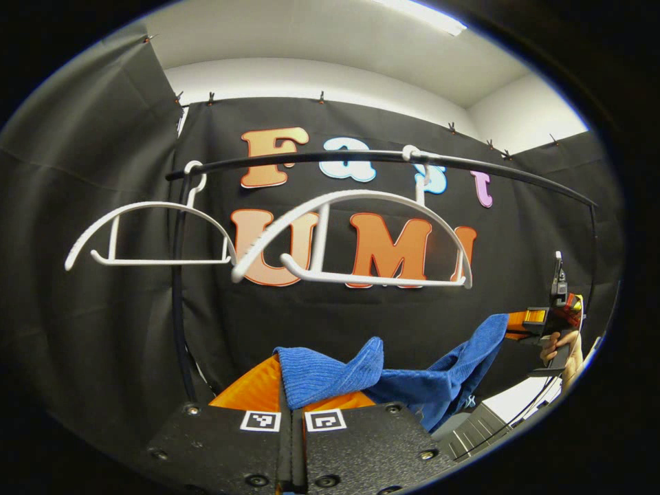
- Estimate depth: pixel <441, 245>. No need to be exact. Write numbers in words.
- eighty-three centimetres
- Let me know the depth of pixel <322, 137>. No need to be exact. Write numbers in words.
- eighty-two centimetres
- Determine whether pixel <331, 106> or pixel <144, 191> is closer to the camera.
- pixel <144, 191>
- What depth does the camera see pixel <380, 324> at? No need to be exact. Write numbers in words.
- eighty-one centimetres
